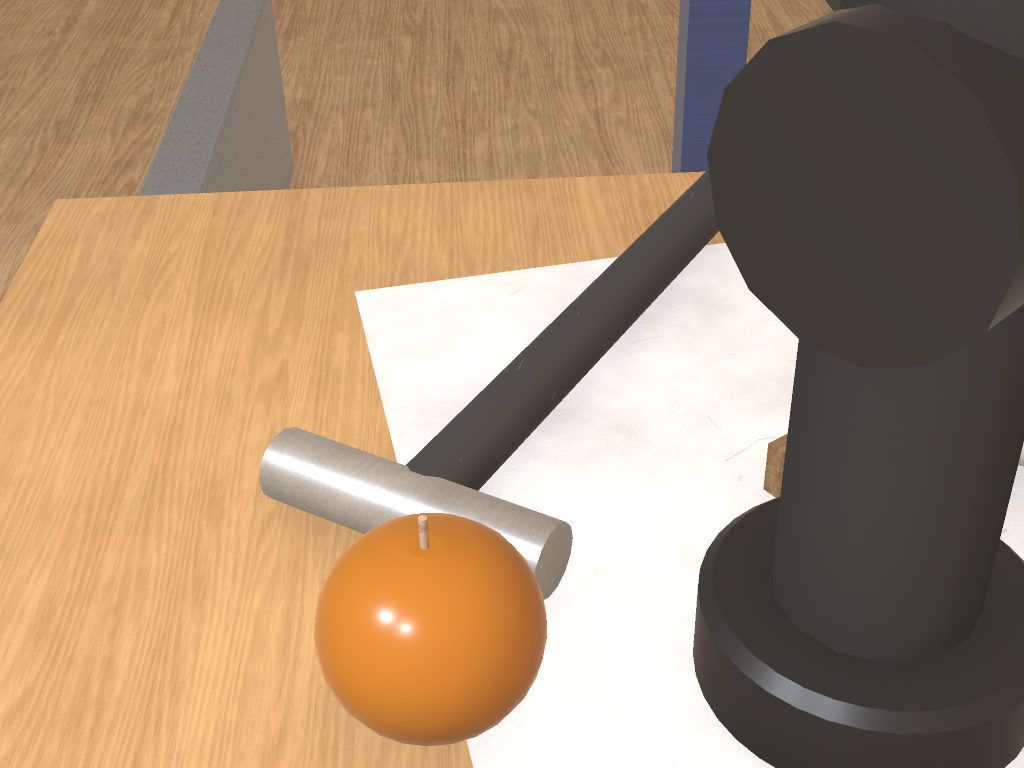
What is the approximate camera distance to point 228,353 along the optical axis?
55.8 cm

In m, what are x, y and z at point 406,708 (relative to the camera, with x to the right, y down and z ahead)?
(-0.028, 0.086, 0.351)

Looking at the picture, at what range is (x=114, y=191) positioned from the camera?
85.31 inches

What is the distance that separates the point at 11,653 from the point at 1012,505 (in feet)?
1.116

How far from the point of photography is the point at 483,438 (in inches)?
18.33

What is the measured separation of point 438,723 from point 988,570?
154 millimetres

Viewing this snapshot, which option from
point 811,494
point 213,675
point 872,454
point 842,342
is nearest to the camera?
point 842,342

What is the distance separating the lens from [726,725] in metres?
0.379

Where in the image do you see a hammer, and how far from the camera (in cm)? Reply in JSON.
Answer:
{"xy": [496, 412], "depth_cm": 47.6}

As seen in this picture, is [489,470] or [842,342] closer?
[842,342]

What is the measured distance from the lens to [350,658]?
353 mm

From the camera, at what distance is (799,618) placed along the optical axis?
366 mm

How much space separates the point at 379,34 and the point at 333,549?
2.442 metres

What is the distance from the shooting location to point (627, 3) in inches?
113.37

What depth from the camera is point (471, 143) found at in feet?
7.514

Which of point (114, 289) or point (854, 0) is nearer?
point (854, 0)

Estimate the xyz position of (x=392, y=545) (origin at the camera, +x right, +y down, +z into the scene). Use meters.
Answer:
(-0.033, 0.045, 0.363)

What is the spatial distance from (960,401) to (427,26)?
260.9 centimetres
